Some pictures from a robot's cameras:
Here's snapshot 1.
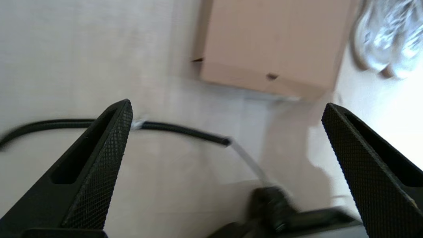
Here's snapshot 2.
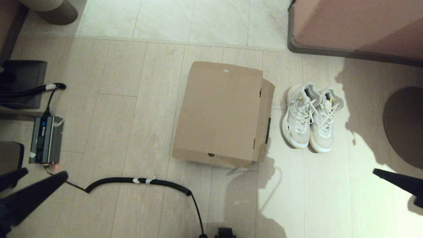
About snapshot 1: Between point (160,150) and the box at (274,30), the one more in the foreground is the box at (274,30).
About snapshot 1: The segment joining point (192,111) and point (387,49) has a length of 584 millimetres.
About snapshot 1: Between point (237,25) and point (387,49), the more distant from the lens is point (387,49).
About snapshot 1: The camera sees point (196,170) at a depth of 686 millimetres.
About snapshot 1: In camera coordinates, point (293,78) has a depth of 571 millimetres.
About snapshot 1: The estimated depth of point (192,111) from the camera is 661 millimetres.
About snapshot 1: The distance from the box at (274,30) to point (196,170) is 396 millimetres.
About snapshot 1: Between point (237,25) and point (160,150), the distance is 355 millimetres.
